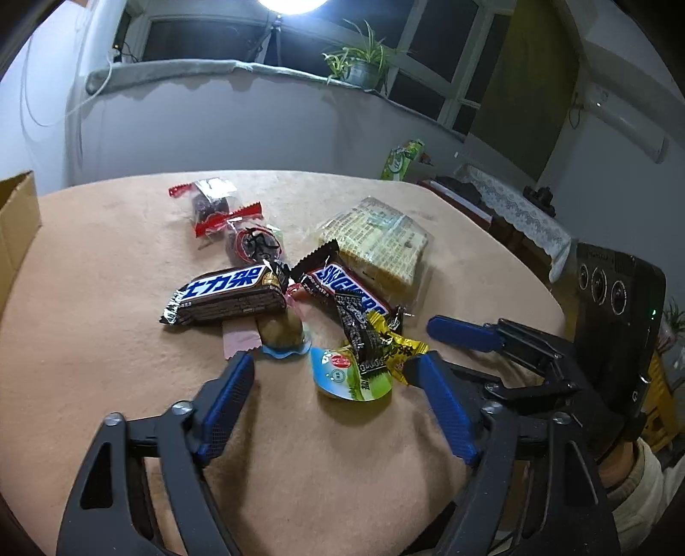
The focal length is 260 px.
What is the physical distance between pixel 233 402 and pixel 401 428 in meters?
0.09

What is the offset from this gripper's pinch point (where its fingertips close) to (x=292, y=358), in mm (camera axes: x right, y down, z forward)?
(-25, 6, 13)

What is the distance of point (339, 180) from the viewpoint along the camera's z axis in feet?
1.33

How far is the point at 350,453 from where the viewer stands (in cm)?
11.0

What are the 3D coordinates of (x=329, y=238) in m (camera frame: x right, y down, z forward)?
(-0.006, -0.035, 0.189)

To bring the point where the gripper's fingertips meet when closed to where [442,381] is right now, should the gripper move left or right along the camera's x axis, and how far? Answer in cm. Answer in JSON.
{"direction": "right", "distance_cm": 4.0}

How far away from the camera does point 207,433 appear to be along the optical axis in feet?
0.21

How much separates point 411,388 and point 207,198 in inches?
8.35

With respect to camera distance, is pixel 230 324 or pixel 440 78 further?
pixel 440 78

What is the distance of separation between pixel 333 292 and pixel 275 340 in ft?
0.15

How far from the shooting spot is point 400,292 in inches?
7.34

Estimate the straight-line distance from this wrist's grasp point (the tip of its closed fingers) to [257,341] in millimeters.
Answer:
44

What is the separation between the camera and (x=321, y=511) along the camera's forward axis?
8.4 centimetres

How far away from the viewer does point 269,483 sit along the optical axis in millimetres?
88

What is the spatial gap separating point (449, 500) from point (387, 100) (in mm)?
1024

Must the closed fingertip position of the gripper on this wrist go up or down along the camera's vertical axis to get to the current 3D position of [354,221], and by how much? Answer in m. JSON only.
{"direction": "up", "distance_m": 0.087}

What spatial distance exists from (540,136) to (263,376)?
2.05 meters

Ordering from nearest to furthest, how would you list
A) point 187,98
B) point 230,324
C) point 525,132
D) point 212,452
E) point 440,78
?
point 212,452 → point 230,324 → point 187,98 → point 525,132 → point 440,78

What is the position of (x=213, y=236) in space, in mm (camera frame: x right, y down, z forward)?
(-106, -43, 208)

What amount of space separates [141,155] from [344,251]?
694 mm

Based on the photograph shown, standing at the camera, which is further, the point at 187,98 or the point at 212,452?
the point at 187,98

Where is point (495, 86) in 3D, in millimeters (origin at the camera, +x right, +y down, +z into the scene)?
(736, -933, 799)

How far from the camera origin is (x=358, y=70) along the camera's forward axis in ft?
2.04

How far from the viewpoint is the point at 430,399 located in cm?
9.7

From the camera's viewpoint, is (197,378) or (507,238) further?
(507,238)

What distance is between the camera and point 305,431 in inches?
4.46

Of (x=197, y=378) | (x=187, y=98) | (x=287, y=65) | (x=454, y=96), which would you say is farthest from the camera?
(x=454, y=96)
